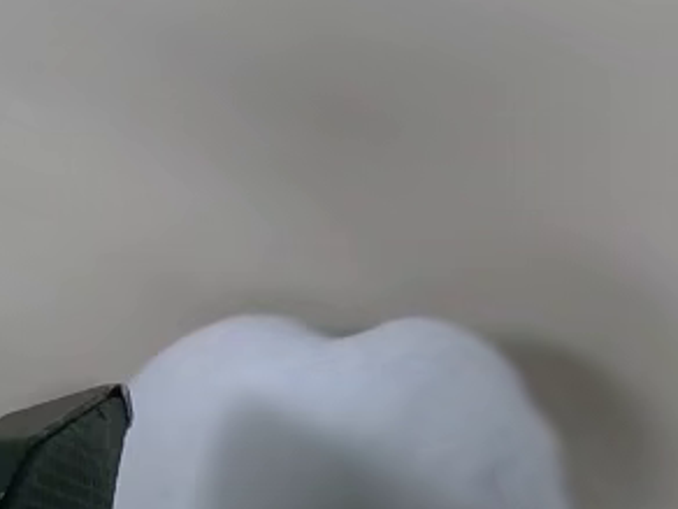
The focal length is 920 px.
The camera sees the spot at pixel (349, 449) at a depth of 13.6 cm.
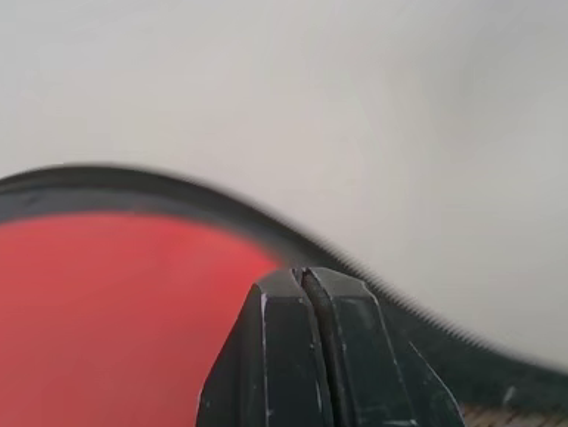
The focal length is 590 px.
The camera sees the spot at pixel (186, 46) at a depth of 33.4 cm.
